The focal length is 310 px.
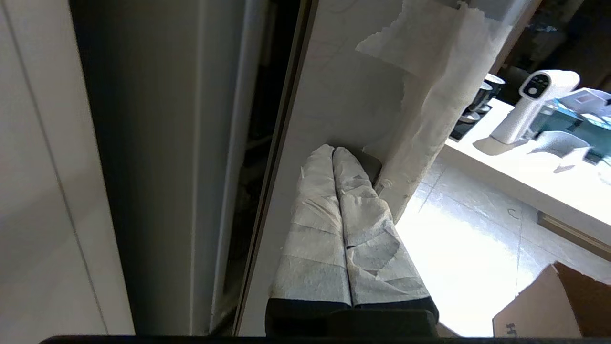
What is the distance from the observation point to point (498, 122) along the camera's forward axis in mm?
789

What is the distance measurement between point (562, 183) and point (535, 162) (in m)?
0.07

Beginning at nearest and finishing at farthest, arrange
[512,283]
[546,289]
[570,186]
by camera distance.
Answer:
[570,186]
[546,289]
[512,283]

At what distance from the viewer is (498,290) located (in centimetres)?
143.2

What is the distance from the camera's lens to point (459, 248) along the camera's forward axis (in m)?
1.61

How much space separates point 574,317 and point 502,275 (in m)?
0.54

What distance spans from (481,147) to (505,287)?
3.685ft

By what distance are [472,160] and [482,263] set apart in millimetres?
1210

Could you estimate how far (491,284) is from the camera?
1457mm

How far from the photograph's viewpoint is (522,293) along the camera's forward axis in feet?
4.03

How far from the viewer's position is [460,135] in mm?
683

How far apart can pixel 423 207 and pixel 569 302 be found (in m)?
0.86

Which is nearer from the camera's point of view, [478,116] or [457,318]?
[478,116]

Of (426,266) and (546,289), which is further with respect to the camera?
(426,266)

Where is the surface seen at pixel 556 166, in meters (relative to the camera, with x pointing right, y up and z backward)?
(0.530, 0.018, -0.652)

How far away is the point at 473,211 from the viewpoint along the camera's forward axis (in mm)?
1840

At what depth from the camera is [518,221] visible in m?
1.82

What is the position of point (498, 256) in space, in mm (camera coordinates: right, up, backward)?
(999, -418, -1597)

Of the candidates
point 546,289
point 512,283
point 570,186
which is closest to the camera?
point 570,186

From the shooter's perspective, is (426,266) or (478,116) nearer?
(478,116)

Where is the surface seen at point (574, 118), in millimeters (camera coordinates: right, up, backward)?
(645, 133, -742)

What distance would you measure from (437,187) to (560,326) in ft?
3.47

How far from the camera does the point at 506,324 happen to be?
4.145 feet
